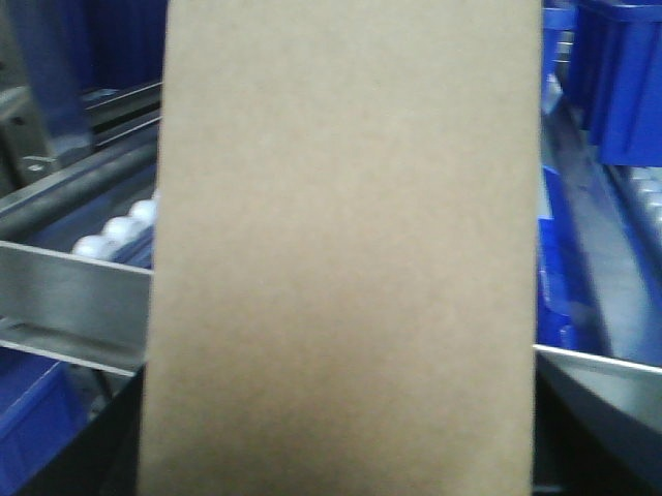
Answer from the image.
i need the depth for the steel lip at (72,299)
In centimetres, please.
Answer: 36.3 cm.
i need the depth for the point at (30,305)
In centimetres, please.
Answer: 37.8 cm.
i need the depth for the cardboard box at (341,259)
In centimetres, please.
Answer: 7.6 cm.
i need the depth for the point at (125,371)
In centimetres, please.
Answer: 37.2 cm.
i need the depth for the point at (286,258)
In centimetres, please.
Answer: 7.6 cm.
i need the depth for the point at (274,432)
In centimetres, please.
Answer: 7.6 cm.
